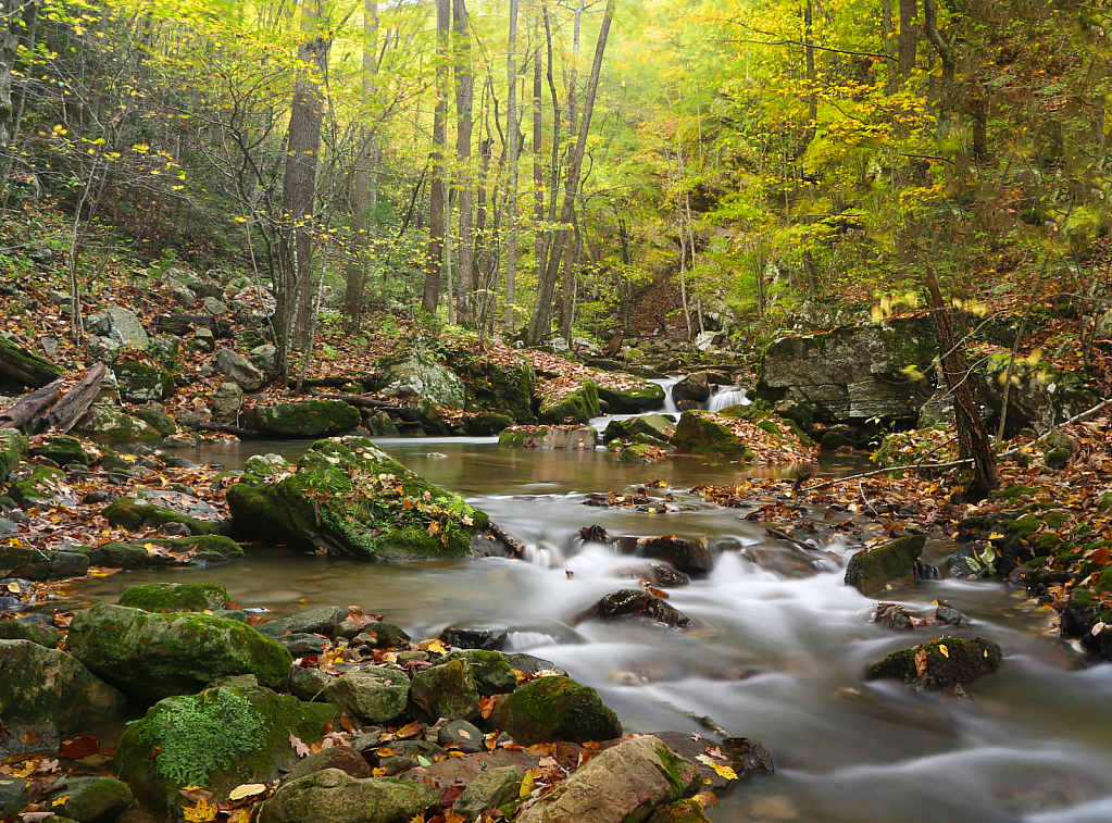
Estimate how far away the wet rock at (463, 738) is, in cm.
325.3
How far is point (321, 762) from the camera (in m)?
2.89
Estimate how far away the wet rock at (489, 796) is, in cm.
269.7
